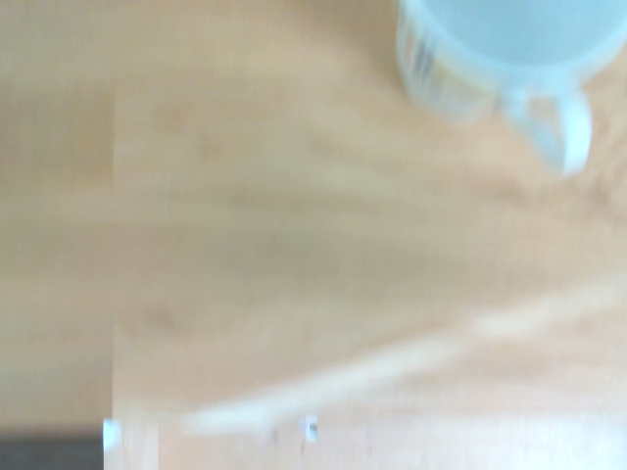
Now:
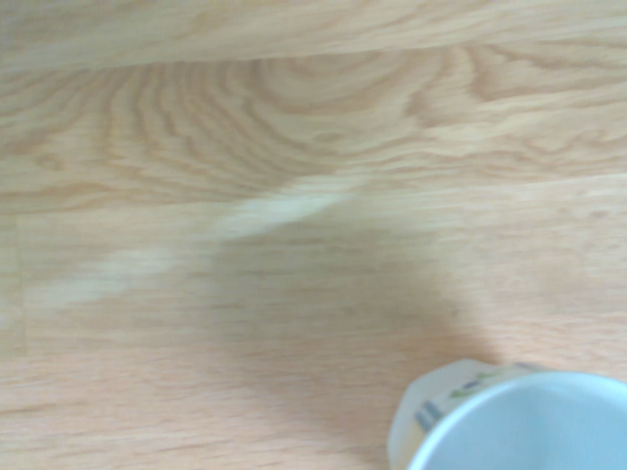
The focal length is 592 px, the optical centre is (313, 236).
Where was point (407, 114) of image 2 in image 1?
out of view
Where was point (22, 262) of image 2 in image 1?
out of view
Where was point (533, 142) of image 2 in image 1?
out of view
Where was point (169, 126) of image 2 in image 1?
out of view
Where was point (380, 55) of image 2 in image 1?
out of view
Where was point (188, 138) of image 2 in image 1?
out of view
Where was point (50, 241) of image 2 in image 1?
out of view
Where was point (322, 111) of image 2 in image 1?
out of view
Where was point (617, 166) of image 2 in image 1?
out of view
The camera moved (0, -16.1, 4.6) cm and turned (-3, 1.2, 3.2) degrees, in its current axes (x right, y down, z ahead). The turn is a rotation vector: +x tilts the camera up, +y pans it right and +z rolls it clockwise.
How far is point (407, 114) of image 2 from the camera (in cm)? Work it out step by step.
Match in image 1: out of view, so can't triangulate
Estimated depth ≈ 22.2 cm
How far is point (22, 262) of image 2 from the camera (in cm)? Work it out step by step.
Match in image 1: out of view, so can't triangulate
Estimated depth ≈ 21.6 cm
